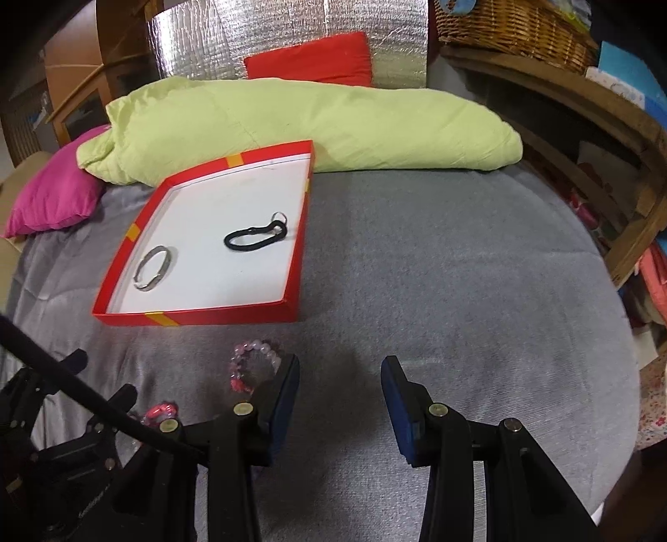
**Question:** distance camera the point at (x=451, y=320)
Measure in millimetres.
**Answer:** 195mm

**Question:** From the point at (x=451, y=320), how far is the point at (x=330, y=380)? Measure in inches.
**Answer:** 4.2in

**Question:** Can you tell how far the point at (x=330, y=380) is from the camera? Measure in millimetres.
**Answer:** 172mm

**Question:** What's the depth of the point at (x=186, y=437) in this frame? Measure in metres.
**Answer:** 0.065m

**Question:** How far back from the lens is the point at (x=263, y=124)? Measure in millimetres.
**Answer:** 302mm

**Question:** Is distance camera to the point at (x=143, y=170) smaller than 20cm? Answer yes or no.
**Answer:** no

